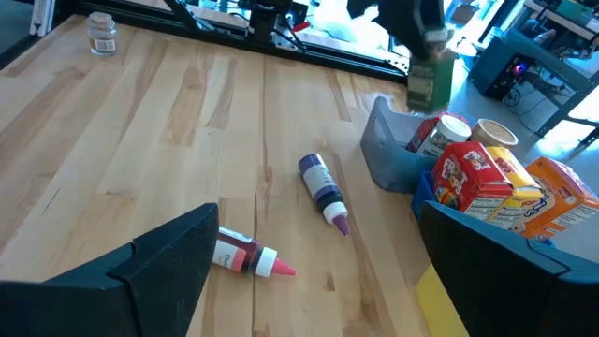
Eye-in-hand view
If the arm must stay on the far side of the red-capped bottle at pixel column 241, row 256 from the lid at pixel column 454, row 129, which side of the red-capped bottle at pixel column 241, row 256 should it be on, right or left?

left

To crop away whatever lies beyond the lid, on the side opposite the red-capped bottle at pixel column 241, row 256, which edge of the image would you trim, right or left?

right

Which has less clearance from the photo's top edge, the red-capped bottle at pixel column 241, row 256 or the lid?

the lid

